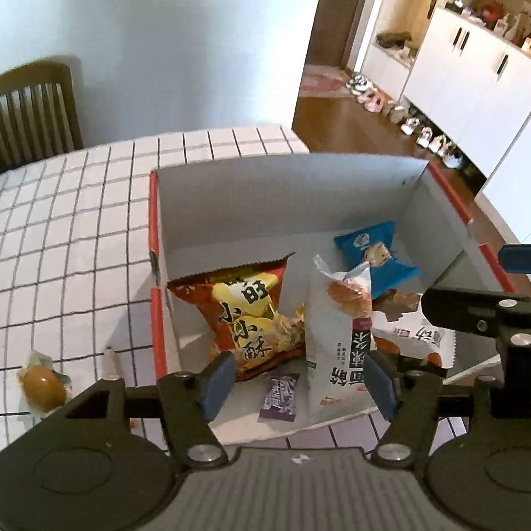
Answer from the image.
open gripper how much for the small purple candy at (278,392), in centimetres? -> 2.4 cm
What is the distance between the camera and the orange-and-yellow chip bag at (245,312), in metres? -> 0.226 m
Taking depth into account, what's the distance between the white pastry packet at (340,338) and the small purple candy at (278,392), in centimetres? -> 6.9 cm
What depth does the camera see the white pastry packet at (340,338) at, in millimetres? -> 234 mm
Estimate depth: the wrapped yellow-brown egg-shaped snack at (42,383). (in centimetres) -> 19.4 cm
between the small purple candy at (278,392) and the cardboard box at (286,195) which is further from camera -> the cardboard box
